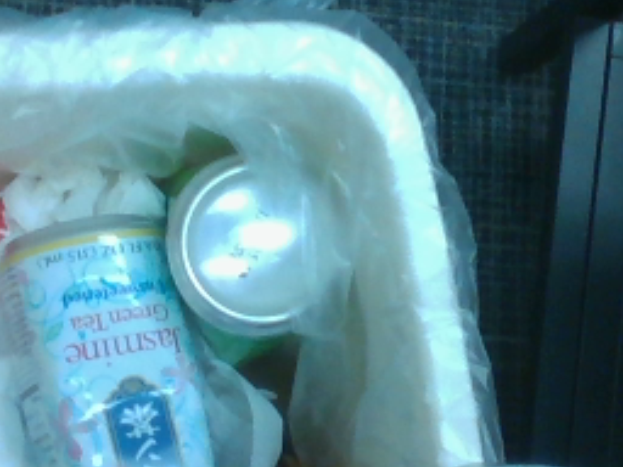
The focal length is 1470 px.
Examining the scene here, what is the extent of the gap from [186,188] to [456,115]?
41.5cm

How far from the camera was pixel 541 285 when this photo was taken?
0.725 m

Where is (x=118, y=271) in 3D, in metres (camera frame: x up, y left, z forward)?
(-0.012, 0.062, 0.476)

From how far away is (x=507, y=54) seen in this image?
84.2 cm

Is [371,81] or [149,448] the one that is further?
[149,448]

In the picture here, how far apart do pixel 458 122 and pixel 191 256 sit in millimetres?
419

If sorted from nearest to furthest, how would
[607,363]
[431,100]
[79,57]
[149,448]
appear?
1. [79,57]
2. [149,448]
3. [607,363]
4. [431,100]

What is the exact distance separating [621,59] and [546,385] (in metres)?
0.167

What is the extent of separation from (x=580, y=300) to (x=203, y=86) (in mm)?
343

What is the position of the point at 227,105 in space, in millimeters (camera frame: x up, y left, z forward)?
(38, 25, 432)

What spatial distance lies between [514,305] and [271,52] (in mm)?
464

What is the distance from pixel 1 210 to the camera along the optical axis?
52.0 centimetres

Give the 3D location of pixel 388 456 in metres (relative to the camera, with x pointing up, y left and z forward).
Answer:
(-0.068, -0.023, 0.453)

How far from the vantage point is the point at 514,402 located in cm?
84.5

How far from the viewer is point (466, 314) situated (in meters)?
0.426

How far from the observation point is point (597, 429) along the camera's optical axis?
2.327 feet

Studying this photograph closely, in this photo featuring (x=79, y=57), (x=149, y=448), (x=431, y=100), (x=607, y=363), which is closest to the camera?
(x=79, y=57)

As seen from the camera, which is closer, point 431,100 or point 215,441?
point 215,441

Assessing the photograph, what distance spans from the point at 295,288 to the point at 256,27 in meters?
0.089

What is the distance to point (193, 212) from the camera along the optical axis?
459 mm

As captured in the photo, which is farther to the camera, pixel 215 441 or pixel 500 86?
pixel 500 86

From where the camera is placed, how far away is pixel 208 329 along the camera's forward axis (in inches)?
19.28

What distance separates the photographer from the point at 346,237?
0.455 metres
